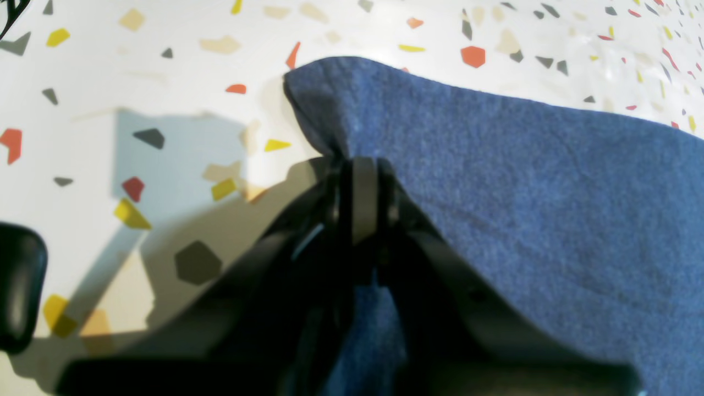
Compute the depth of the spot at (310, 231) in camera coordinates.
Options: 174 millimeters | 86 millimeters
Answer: 86 millimeters
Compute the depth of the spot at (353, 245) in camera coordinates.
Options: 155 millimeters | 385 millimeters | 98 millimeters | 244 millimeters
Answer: 98 millimeters
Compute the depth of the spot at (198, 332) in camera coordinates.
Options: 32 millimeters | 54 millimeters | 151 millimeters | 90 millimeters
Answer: 54 millimeters
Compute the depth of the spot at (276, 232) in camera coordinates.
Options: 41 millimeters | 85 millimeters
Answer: 85 millimeters
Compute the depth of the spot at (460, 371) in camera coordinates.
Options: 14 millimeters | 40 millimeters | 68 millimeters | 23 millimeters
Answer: 40 millimeters
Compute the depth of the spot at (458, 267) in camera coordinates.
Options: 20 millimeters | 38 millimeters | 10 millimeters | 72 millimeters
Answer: 72 millimeters
